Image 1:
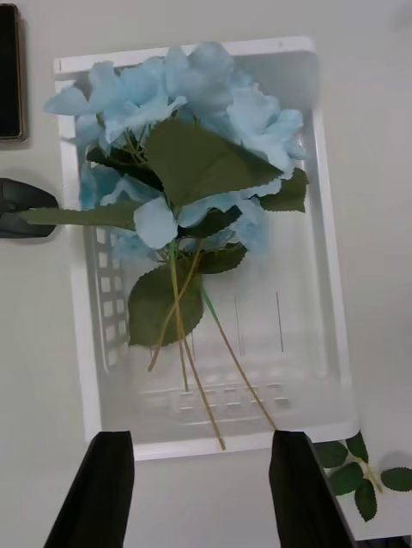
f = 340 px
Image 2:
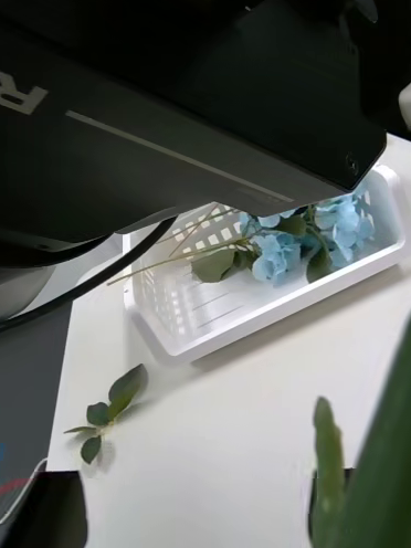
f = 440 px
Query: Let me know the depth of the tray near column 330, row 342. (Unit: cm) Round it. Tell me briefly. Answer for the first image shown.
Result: 39 centimetres.
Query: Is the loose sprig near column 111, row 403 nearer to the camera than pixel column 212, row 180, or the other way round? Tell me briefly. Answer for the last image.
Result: pixel column 212, row 180
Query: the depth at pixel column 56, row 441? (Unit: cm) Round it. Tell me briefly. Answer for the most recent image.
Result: About 58 centimetres.
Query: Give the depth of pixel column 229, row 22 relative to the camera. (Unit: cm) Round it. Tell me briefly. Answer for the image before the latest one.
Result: It's 43 centimetres away.
